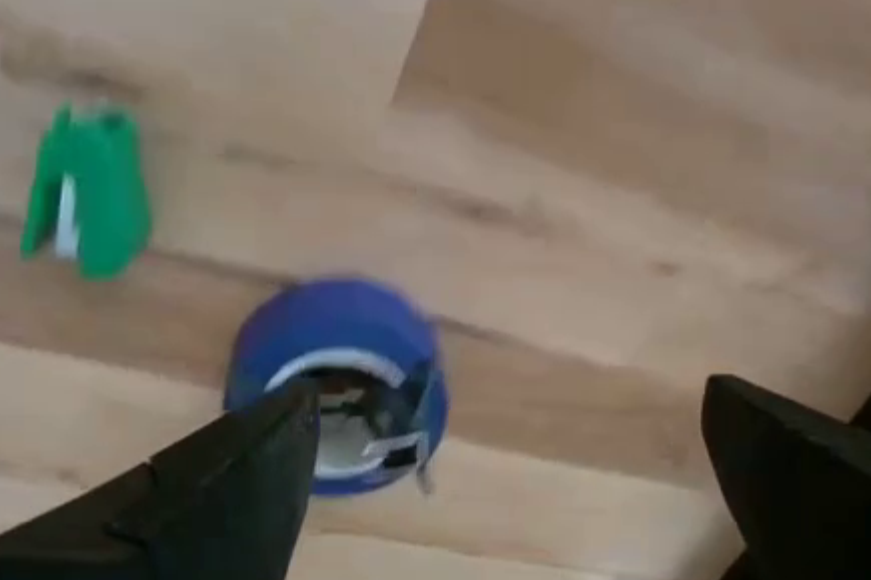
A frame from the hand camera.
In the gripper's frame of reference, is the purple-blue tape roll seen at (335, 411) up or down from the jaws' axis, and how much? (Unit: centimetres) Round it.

down 3 centimetres

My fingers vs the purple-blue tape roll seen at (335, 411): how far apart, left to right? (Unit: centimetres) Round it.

left 4 centimetres

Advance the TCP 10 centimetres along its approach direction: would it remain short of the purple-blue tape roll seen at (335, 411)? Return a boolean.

false

